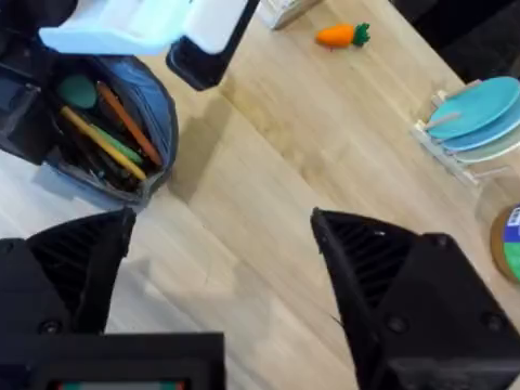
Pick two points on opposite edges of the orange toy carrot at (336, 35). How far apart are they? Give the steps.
Actual size ≈ 7.7 cm
Edges: (316, 37), (368, 34)
Size in the image = sqrt((368 - 316)^2 + (37 - 34)^2) = 52 px
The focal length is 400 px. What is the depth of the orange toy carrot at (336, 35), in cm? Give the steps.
Distance = focal length * actual size / size in the image = 400 * 7.7 / 52 = 59.2 cm
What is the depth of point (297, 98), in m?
0.539
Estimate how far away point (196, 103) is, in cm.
49.8
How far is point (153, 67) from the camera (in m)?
0.493
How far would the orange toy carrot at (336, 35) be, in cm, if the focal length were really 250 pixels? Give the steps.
Distance = focal length * actual size / size in the image = 250 * 7.7 / 52 = 37.0 cm
